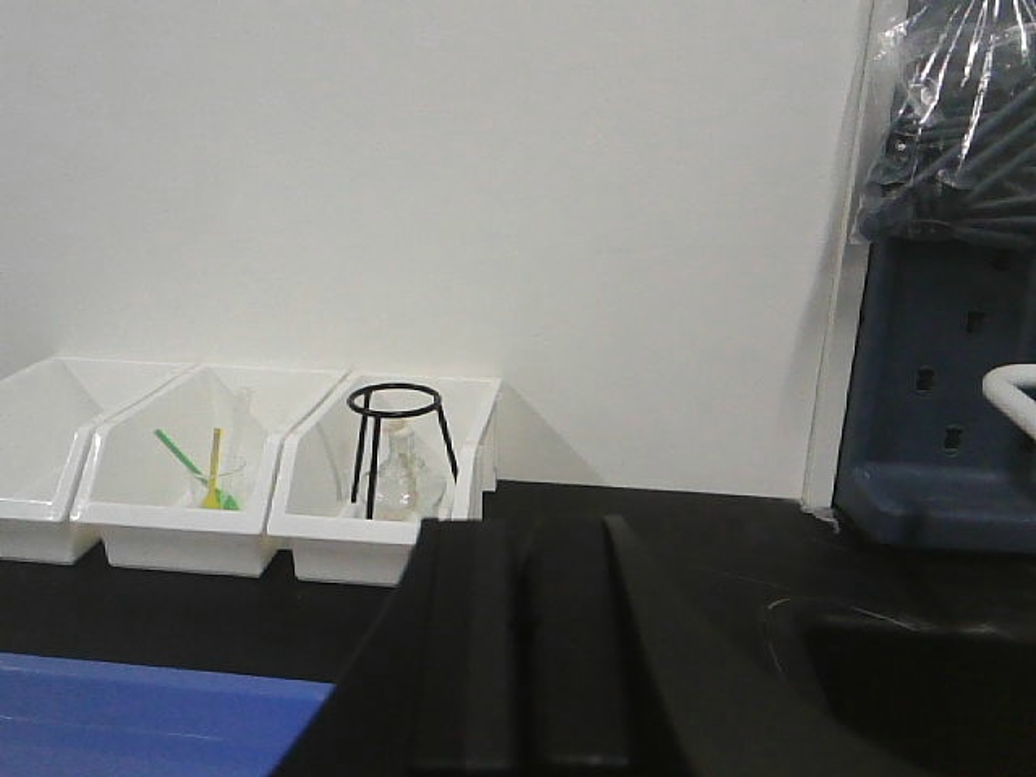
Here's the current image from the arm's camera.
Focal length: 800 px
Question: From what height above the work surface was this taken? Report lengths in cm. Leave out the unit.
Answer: 36.9

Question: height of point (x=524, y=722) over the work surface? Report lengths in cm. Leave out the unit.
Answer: 31.5

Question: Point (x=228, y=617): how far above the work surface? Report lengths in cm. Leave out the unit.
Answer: 0.0

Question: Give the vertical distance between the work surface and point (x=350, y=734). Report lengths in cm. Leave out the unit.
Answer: 31.6

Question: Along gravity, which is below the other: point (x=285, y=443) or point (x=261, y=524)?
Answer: point (x=261, y=524)

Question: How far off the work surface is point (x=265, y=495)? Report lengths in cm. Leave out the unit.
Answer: 7.8

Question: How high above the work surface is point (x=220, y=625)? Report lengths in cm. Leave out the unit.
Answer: 0.0

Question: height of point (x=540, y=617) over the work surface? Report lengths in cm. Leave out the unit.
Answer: 31.4

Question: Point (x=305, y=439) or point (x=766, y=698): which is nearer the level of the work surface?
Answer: point (x=305, y=439)

